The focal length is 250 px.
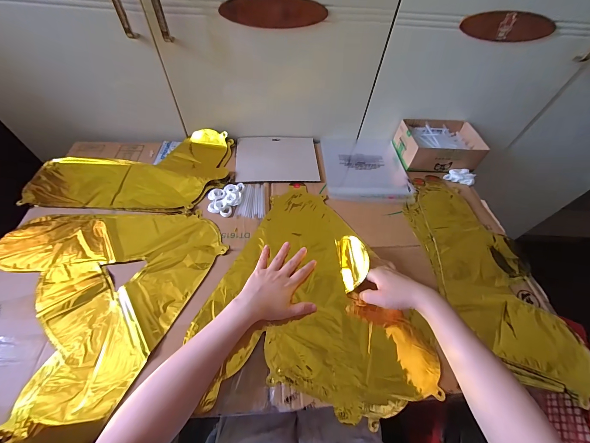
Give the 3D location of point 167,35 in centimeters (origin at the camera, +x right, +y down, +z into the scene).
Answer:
(-23.8, -34.6, 47.2)

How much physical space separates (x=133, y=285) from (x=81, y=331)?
3.55 inches

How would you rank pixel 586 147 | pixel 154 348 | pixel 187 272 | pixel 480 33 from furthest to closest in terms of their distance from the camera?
pixel 586 147 → pixel 480 33 → pixel 187 272 → pixel 154 348

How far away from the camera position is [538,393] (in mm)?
732

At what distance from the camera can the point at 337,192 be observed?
23.09 inches

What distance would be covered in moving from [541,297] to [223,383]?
0.586 meters

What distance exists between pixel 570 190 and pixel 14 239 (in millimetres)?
1754

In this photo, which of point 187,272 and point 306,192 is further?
point 306,192

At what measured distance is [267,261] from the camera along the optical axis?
0.480 meters

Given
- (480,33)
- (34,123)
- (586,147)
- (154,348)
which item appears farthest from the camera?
(586,147)

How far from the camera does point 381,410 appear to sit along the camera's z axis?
36.5cm

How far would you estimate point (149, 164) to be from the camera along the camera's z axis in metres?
0.602

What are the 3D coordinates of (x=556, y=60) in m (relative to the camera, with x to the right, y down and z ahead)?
(0.615, -0.379, 0.595)

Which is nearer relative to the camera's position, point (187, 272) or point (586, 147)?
point (187, 272)

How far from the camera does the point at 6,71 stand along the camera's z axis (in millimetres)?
679

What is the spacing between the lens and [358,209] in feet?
1.853

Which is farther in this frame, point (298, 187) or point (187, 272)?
point (298, 187)

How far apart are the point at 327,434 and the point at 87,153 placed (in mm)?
817

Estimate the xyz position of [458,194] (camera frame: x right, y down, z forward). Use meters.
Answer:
(0.391, -0.064, 0.606)

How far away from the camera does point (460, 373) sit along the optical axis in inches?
13.13

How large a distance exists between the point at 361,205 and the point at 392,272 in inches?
8.01

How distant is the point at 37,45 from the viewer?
0.735m

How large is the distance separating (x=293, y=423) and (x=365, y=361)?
0.279 meters
